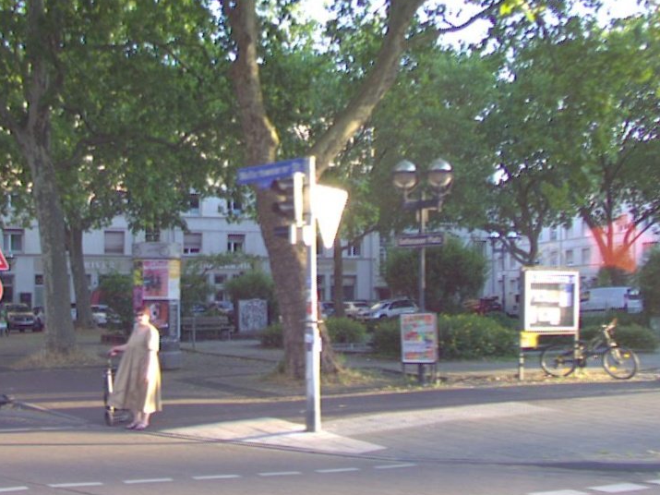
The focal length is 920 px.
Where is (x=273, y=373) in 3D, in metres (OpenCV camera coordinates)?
(-1.24, 2.63, 19.79)

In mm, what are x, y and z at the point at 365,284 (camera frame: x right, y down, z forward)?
(2685, 3078, 79307)

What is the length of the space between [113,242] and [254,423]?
56195 mm

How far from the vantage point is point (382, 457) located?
33.3 feet

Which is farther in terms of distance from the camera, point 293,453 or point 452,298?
point 452,298

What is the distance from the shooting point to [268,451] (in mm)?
10709

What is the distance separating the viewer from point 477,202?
156ft

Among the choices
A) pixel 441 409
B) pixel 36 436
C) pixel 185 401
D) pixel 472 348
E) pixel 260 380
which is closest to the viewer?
pixel 36 436

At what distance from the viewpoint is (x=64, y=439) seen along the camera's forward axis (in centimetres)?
1122

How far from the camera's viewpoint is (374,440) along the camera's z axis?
1124cm

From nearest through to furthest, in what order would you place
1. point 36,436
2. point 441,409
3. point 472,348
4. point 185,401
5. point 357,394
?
1. point 36,436
2. point 441,409
3. point 185,401
4. point 357,394
5. point 472,348

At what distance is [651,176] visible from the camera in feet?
190

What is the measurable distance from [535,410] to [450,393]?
7.62ft

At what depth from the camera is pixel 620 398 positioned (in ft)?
48.2

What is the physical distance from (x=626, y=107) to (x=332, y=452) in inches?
558

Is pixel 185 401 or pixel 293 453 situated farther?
pixel 185 401

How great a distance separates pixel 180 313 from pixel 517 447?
36.1 feet

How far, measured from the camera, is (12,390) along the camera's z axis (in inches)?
643

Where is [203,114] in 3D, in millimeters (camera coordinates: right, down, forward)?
(-3911, -3985, 28217)

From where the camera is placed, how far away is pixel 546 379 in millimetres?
17923

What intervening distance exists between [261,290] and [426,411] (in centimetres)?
2081

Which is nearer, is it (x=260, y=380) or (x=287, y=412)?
(x=287, y=412)

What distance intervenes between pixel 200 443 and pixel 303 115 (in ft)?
55.6
